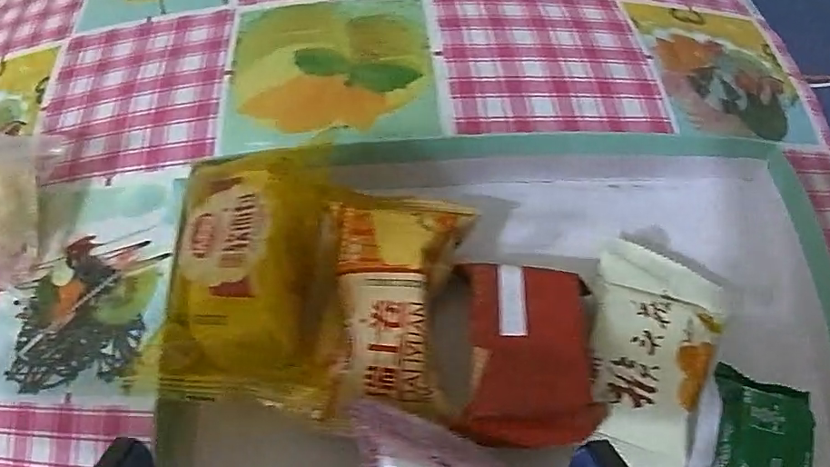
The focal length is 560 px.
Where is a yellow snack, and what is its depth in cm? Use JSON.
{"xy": [242, 320], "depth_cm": 17.2}
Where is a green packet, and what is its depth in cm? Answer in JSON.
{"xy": [766, 426], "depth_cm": 16.6}
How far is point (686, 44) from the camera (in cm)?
28.4
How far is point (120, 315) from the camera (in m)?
0.245
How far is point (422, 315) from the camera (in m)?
0.187
